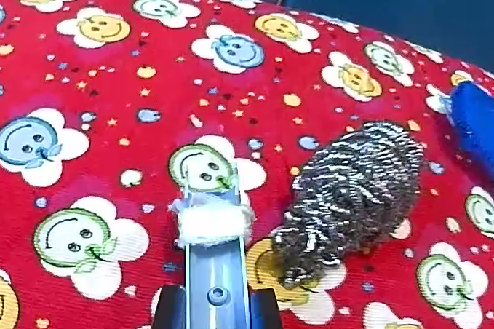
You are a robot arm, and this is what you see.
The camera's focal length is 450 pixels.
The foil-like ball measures 40 millimetres across.
